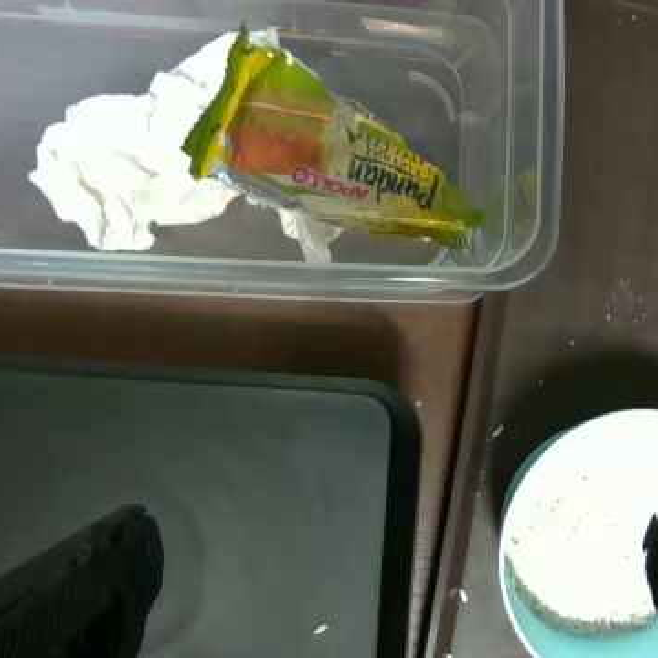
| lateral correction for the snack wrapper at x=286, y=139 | 1.7 inches to the left |
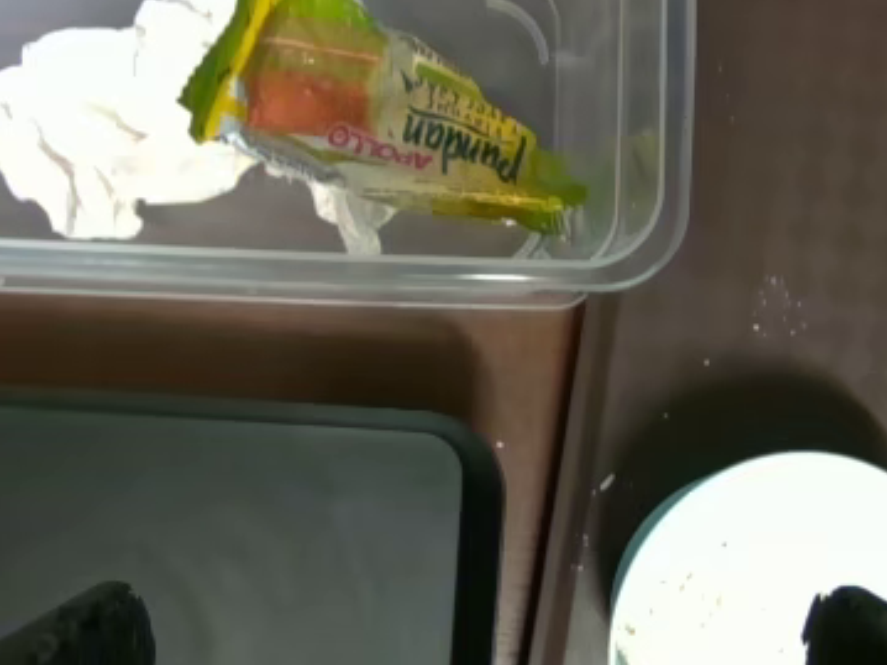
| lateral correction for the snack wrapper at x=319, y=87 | 1.7 inches to the left |
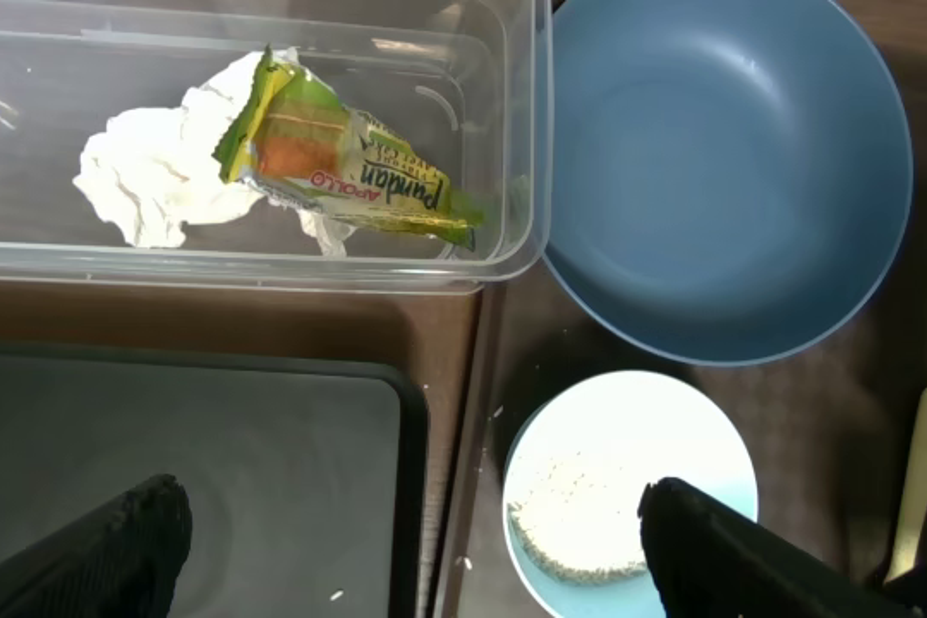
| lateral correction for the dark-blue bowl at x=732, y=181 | 7.1 inches to the right |
